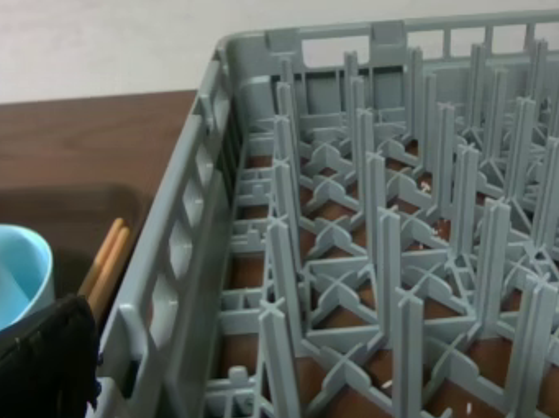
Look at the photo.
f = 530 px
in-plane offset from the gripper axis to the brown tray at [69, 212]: 0.22 metres to the left, 0.15 metres down
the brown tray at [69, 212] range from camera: 0.41 metres
